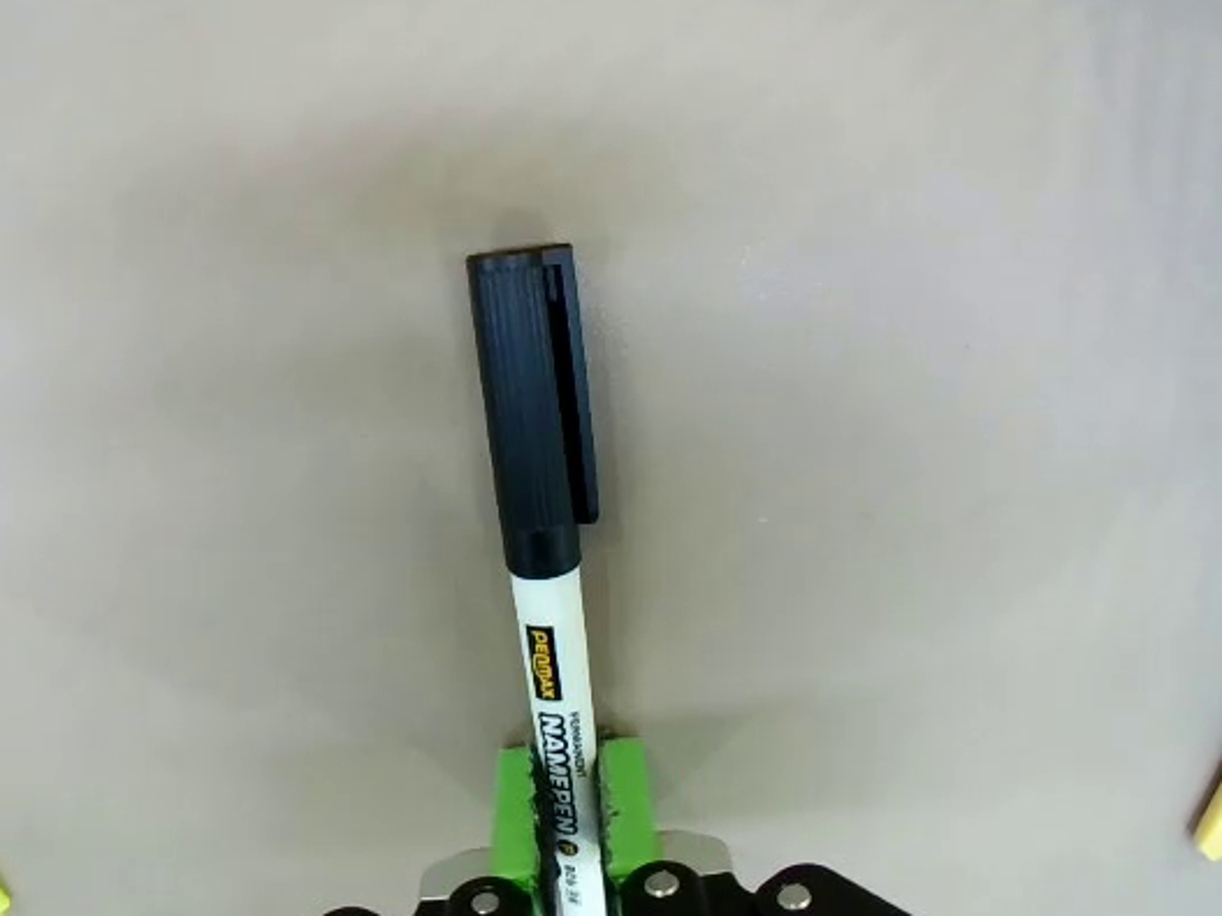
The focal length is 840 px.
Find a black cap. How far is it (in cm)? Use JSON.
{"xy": [525, 291], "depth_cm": 11.1}
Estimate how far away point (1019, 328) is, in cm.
12.3
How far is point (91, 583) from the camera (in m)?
0.147
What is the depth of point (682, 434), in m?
0.133
